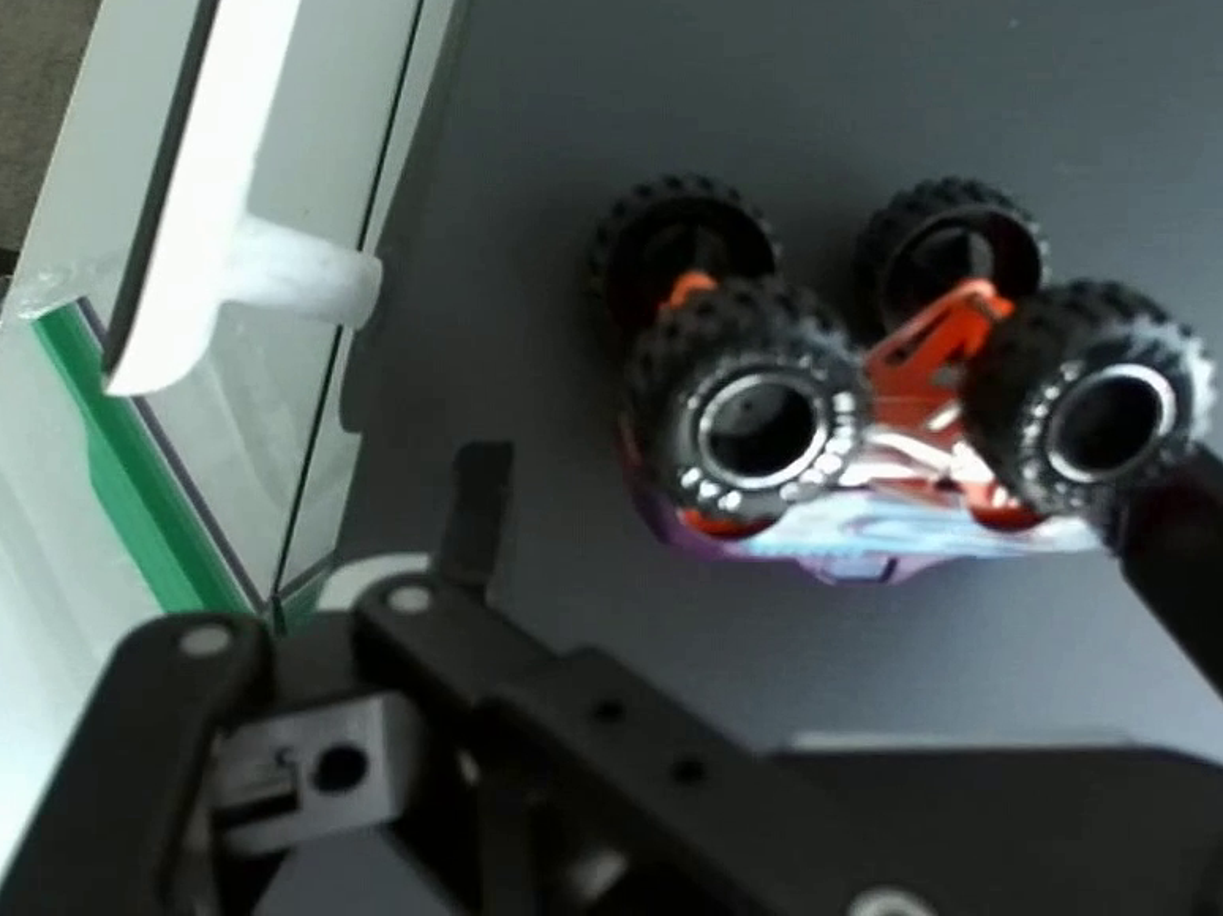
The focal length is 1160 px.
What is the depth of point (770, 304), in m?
0.126
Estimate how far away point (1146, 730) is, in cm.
17.8
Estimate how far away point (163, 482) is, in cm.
35.3
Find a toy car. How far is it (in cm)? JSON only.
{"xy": [931, 447], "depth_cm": 14.2}
